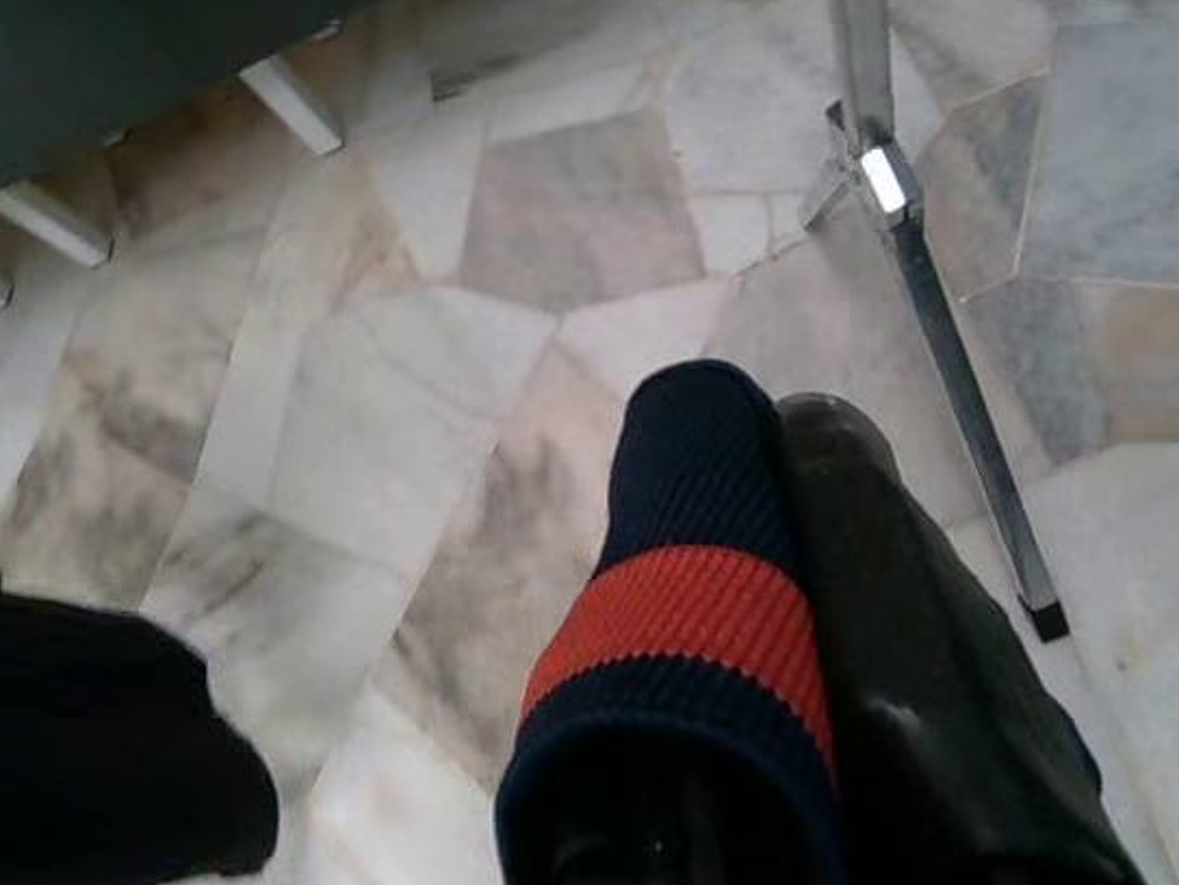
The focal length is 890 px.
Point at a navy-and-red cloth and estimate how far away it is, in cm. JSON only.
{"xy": [688, 638], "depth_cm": 5.5}
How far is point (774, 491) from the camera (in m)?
0.071
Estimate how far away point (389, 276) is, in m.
1.029
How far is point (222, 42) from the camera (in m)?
0.902
